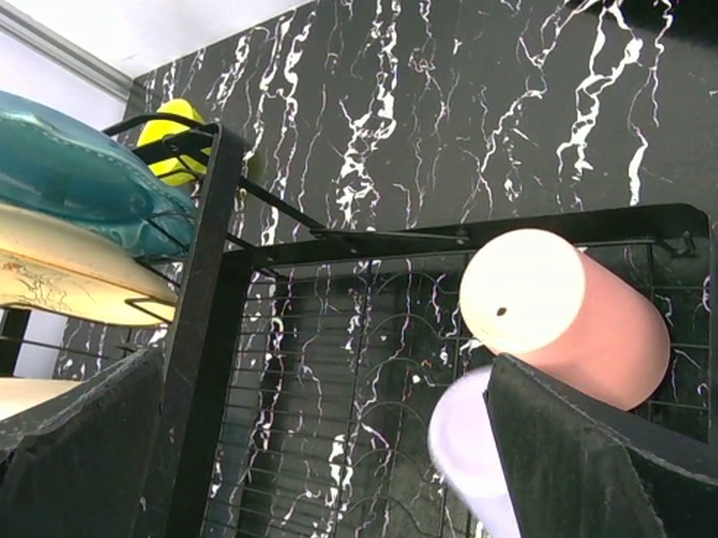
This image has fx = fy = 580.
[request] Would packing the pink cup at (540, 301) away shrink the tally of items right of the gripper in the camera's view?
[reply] yes
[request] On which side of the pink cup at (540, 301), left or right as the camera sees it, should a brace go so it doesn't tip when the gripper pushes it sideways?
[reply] right
